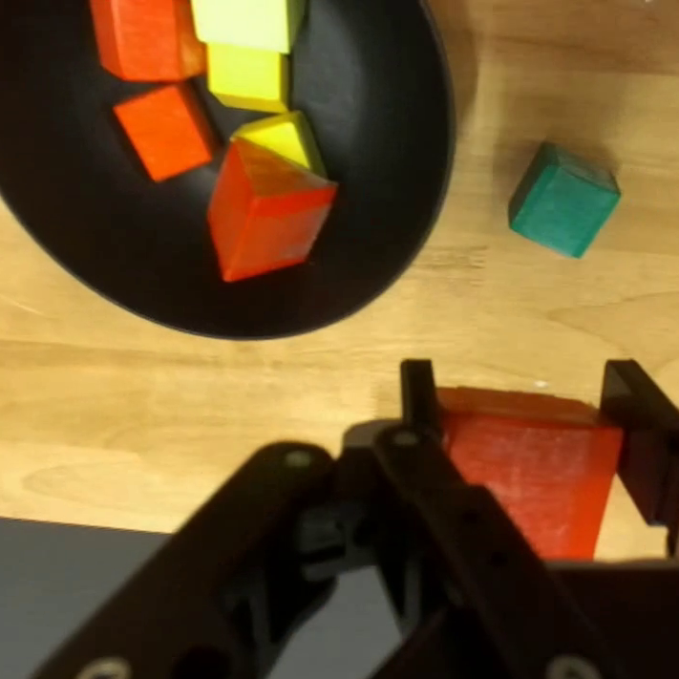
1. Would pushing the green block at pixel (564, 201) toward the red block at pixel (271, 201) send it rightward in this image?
no
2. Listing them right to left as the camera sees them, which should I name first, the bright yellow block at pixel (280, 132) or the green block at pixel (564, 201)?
the green block
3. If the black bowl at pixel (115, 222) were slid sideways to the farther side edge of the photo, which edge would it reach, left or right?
right
